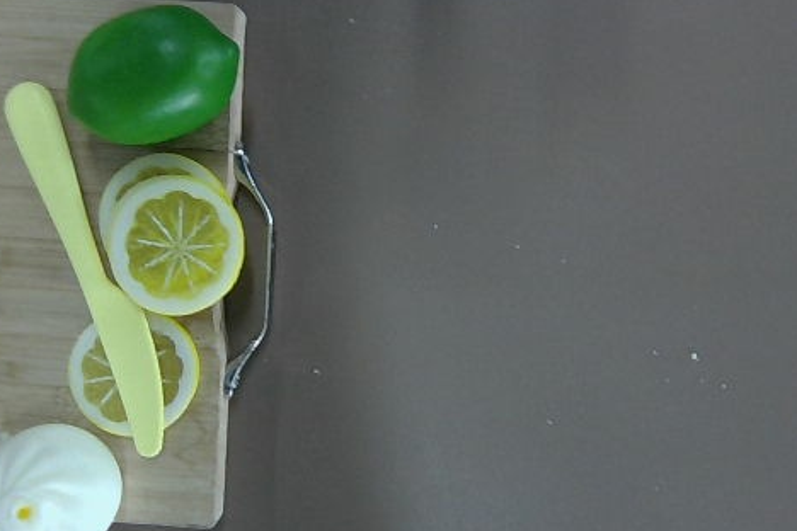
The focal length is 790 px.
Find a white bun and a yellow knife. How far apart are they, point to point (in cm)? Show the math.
White bun: at (51, 492), depth ≈ 32.4 cm
Yellow knife: at (87, 252), depth ≈ 34.3 cm
Difference in the image plane ≈ 9.9 cm
Depth difference = 34.3 - 32.4 = 1.9 cm
Distance = √(difference in the image plane² + depth difference²) = √(9.9² + 1.9²) = 10.1 cm
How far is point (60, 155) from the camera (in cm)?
34.2
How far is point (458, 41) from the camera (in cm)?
35.8
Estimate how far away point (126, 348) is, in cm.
34.5
